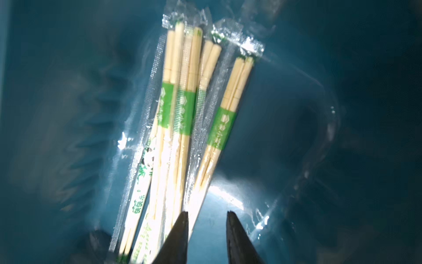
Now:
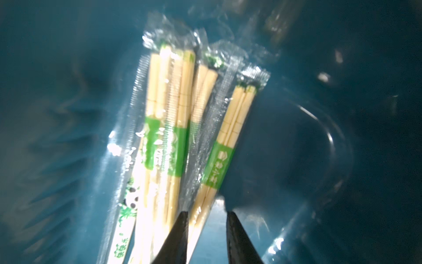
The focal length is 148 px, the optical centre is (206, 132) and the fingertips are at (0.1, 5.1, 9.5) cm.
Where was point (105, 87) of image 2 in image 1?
[131, 60]
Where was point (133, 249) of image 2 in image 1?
[148, 206]
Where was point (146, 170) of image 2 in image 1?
[161, 128]
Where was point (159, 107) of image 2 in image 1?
[173, 74]
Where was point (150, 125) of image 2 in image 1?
[165, 90]
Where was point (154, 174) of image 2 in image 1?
[168, 133]
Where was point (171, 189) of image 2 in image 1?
[182, 147]
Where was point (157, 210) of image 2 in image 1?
[169, 170]
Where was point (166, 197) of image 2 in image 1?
[177, 155]
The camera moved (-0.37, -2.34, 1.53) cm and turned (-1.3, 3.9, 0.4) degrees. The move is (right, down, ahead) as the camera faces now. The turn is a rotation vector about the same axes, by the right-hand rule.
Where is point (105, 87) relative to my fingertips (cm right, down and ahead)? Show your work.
In image 1: (131, 60)
Lens distortion: small
With the camera's turn undone = (131, 60) rotated by (1.3, -3.9, -0.4) degrees = (116, 54)
Parallax in y = 54 - 87 = -33 px
Pixels from centre = 54 - 132 = -78 px
Depth = (focal length × move down - pixels from centre × move ahead) / parallax = (148 × (-2.34) - (-78) × 1.53) / (-33) = (-346.32 - (-119.34)) / (-33) = -226.98 / (-33) = 6.9 cm
Right of the camera ≈ -4.7 cm
Down from the camera ≈ -1.9 cm
Offset = (right, down, depth) - fingertips = (-4.7, -1.9, 6.9) - (0.1, 5.1, 9.5) = (-4.8, -7.0, -2.6) cm
If I closed now, would that point be between the fingertips? no
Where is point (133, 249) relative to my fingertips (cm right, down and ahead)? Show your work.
In image 1: (148, 206)
Lens distortion: small
With the camera's turn undone = (148, 206) rotated by (1.3, -3.9, -0.4) degrees = (137, 204)
Parallax in y = 204 - 249 = -45 px
Pixels from centre = 204 - 132 = 72 px
Depth = (focal length × move down - pixels from centre × move ahead) / parallax = (148 × (-2.34) - 72 × 1.53) / (-45) = (-346.32 - 110.16) / (-45) = -456.48 / (-45) = 10.1 cm
Right of the camera ≈ -5.0 cm
Down from the camera ≈ 7.5 cm
Offset = (right, down, depth) - fingertips = (-5.0, 7.5, 10.1) - (0.1, 5.1, 9.5) = (-5.1, 2.4, 0.6) cm
If I closed now, would that point be between the fingertips? no
